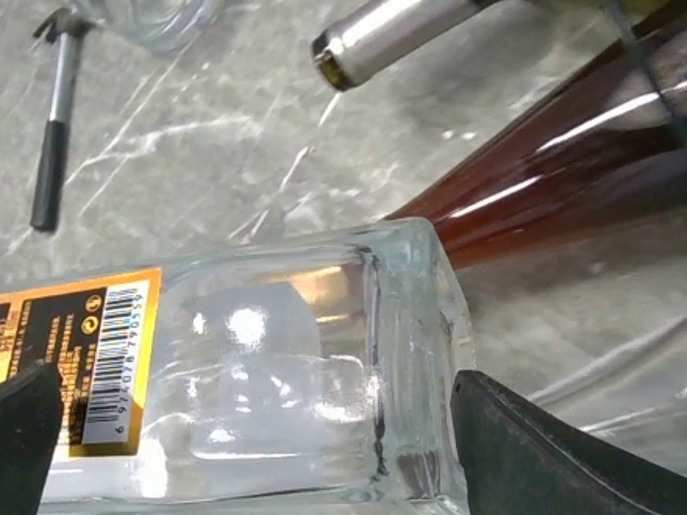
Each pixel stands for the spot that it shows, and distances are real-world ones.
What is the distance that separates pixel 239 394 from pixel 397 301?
3.8 centimetres

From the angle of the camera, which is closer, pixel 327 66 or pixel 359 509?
pixel 359 509

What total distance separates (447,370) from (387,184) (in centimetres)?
21.2

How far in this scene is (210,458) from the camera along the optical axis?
0.137 metres

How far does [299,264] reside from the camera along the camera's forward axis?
0.489 feet

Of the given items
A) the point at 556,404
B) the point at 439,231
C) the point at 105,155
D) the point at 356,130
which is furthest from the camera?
the point at 105,155

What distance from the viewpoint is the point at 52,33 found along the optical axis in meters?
0.505

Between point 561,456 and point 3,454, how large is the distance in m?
0.091

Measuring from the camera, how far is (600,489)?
0.081m

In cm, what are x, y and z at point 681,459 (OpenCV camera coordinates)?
(12.7, 7.7, 26.4)

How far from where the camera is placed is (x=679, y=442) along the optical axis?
26.5cm

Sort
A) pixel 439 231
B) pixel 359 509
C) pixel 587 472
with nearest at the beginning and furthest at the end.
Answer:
pixel 587 472
pixel 359 509
pixel 439 231

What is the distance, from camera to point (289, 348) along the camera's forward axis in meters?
0.142

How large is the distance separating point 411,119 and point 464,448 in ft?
0.766

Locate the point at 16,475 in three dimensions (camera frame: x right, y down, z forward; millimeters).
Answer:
(-60, 40, 117)

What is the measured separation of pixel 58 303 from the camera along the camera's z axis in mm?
166

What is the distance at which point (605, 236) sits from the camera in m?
0.290

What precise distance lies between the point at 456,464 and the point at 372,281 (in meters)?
0.041

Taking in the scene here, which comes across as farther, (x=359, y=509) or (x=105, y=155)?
(x=105, y=155)

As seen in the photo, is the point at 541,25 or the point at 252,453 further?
the point at 541,25

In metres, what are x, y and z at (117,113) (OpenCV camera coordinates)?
(-0.157, -0.100, 0.461)

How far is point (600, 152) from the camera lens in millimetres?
229

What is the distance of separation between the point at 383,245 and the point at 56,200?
1.321 feet
